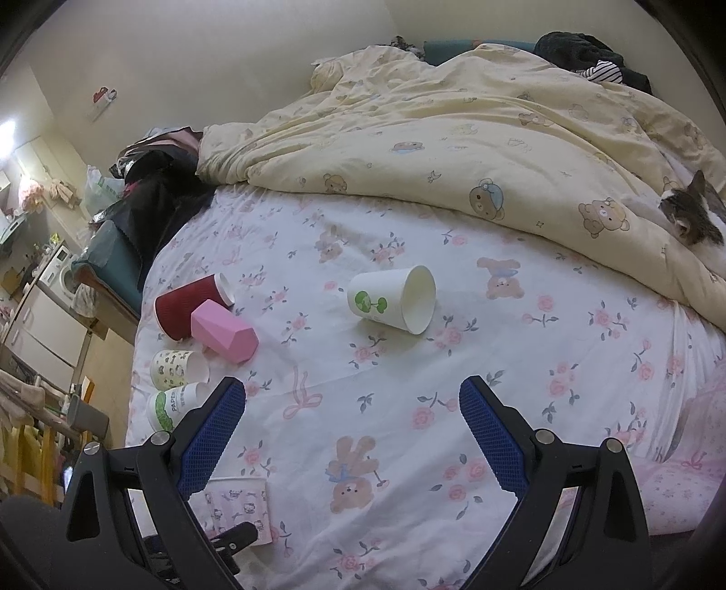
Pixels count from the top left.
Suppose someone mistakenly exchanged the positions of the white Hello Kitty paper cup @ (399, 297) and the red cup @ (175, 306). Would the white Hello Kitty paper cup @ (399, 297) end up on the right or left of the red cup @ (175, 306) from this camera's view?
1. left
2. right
1
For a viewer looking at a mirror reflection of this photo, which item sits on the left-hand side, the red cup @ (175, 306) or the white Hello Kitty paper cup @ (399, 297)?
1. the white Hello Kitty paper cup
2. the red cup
1
